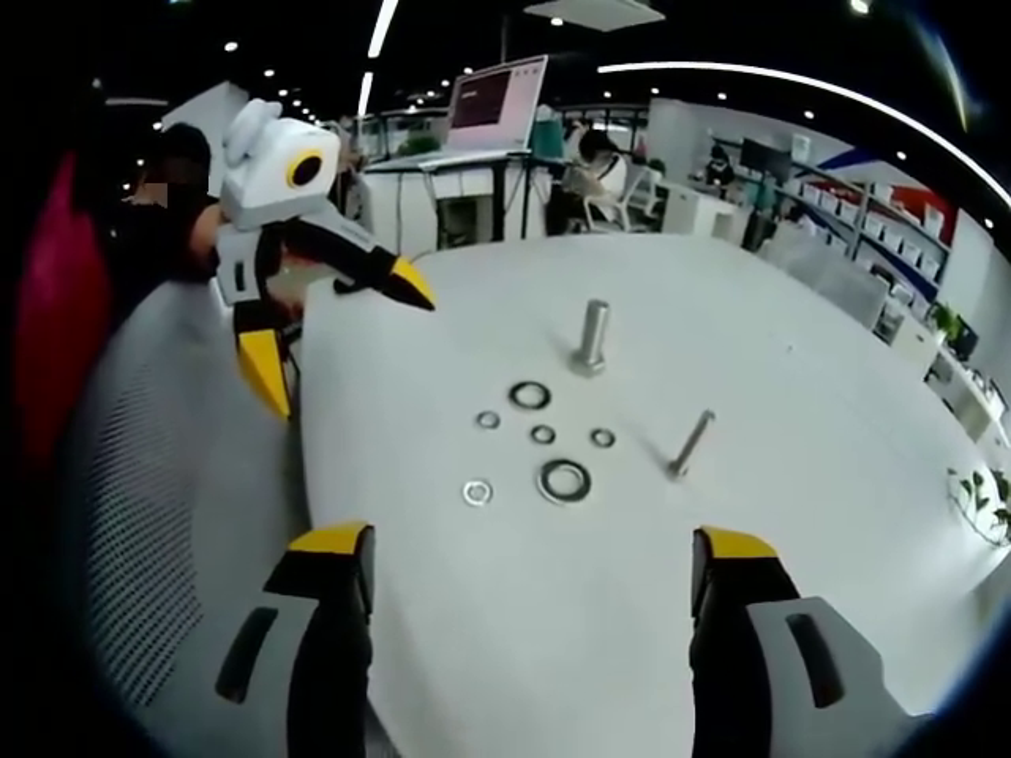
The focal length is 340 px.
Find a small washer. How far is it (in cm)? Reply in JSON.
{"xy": [528, 387], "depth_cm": 28.4}
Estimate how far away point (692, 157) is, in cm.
293.1
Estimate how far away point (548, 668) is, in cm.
12.3
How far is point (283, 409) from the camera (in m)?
0.136
